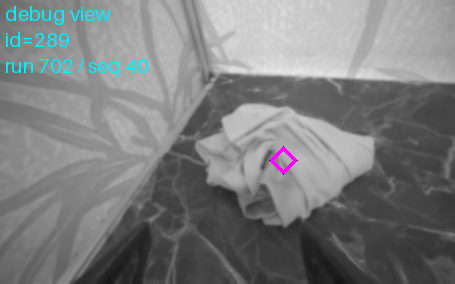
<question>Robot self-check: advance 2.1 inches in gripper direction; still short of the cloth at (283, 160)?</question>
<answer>yep</answer>
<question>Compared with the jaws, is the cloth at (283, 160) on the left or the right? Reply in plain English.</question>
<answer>Relative to the gripper, the cloth at (283, 160) is on the right.</answer>
